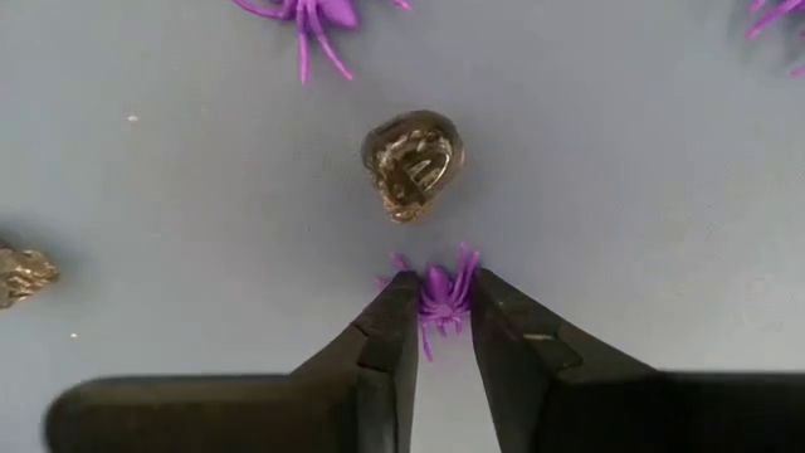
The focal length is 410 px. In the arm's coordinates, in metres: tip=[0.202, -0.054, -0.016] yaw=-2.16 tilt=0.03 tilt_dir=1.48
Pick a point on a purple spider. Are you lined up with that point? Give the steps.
Purple spider: at (440, 279)
Spot straight below the gripper: (438, 296)
Offset right in the image ≈ -0.001 m
Offset up in the image ≈ 0.009 m
Image right, in the arm's axes = (cos(yaw), sin(yaw)) = (cos(-2.16), sin(-2.16)) = (-0.556, -0.831)
Image up, in the arm's axes = (-sin(yaw), cos(yaw)) = (0.831, -0.556)
Move = offset right × image right + offset up × image up = -0.001 × (-0.556, -0.831) + 0.009 × (0.831, -0.556) = (0.008, -0.004) m
Target = tip + move = (0.202, -0.054) + (0.008, -0.004) = (0.210, -0.058) m
Distance to move = √(0.008² + (-0.004)²) = 0.009 m
Lined up (within 0.02 m)? 0.009 < 0.02, so yes
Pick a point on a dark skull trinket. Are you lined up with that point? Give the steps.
Dark skull trinket: at (414, 161)
Spot straight below the gripper: (438, 296)
Offset right in the image ≈ -0.007 m
Offset up in the image ≈ 0.040 m
Image right, in the arm's axes = (cos(yaw), sin(yaw)) = (cos(-2.16), sin(-2.16)) = (-0.556, -0.831)
Image up, in the arm's axes = (-sin(yaw), cos(yaw)) = (0.831, -0.556)
Move = offset right × image right + offset up × image up = -0.007 × (-0.556, -0.831) + 0.040 × (0.831, -0.556) = (0.037, -0.016) m
Target = tip + move = (0.202, -0.054) + (0.037, -0.016) = (0.239, -0.070) m
Distance to move = √(0.037² + (-0.016)²) = 0.040 m
Lined up (within 0.02 m)? 0.040 ≥ 0.02, so no
